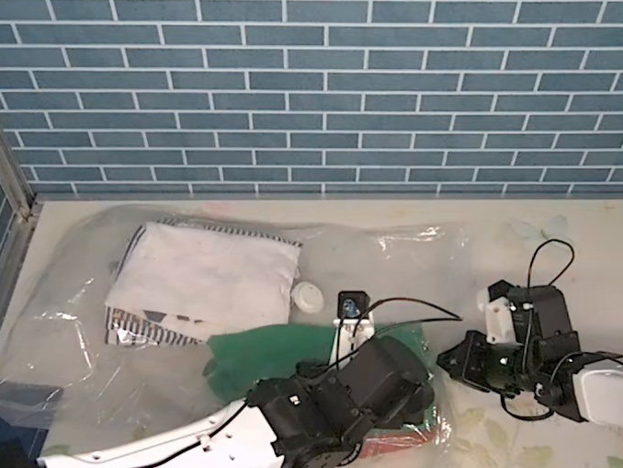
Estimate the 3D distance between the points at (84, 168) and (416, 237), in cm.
60.5
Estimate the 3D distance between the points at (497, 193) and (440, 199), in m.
0.107
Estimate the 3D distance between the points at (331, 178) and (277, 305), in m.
0.328
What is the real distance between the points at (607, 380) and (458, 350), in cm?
28.9
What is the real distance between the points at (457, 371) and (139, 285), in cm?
47.6
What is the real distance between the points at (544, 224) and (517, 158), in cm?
12.7
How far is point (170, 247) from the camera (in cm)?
104.9
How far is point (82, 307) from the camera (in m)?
0.925
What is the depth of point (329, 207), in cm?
123.8
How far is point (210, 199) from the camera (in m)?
1.258
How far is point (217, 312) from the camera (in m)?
0.984
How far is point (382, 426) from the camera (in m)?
0.718
